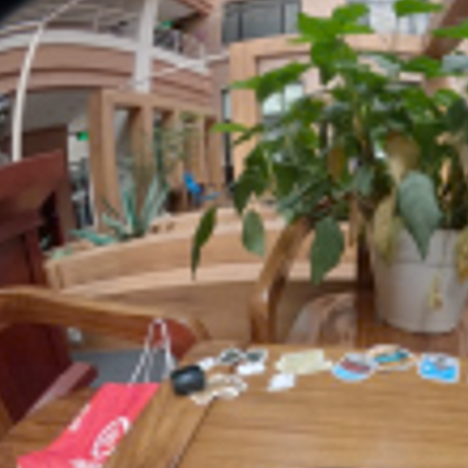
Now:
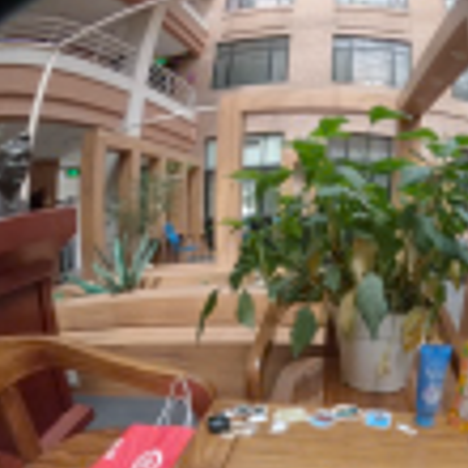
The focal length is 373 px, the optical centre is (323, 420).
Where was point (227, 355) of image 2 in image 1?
[241, 294]
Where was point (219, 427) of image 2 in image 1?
[188, 385]
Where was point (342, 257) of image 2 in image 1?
[374, 157]
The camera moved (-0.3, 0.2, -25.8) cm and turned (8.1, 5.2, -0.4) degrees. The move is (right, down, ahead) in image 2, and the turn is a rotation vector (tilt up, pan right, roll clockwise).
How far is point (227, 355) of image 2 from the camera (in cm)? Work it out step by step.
Match in image 1: (241, 294)
Lens distortion: too large to triangulate
Depth: about 173.0 cm
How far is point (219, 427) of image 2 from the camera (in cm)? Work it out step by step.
Match in image 1: (188, 385)
Lens distortion: too large to triangulate
Depth: about 64.4 cm
